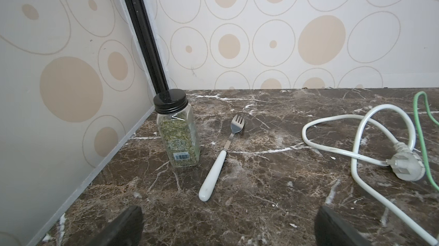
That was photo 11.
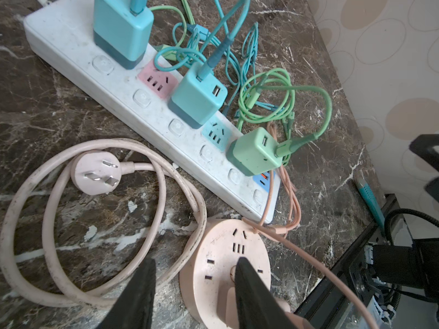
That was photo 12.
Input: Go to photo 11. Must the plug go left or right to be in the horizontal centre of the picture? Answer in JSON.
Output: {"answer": "left"}
